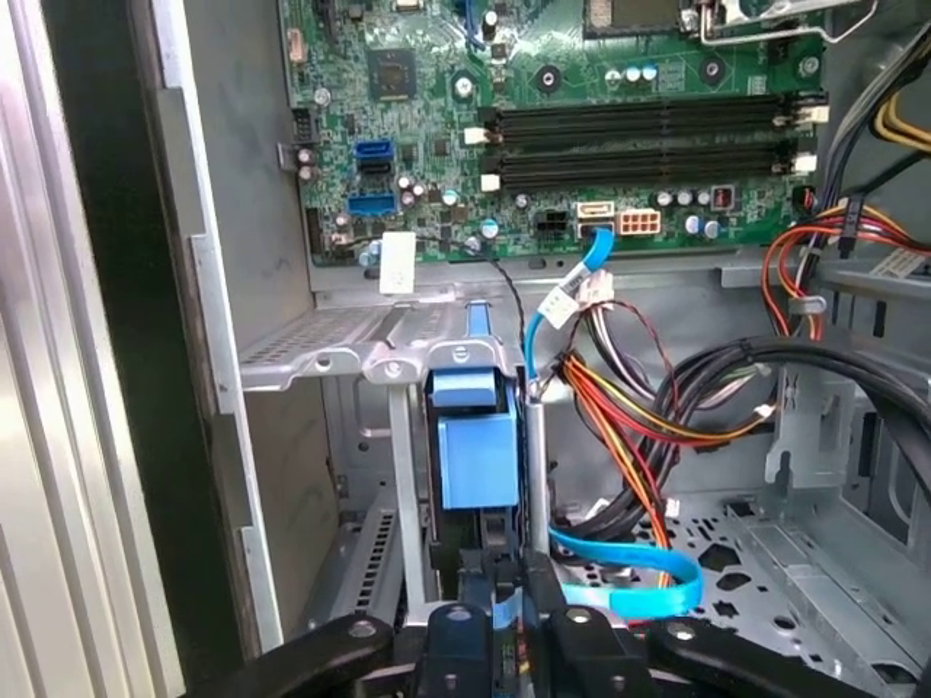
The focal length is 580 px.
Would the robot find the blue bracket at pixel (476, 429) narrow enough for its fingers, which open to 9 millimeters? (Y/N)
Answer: N
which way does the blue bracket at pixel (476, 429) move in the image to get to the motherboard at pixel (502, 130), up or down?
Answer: up
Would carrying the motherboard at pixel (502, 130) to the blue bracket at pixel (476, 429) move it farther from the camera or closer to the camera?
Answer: closer
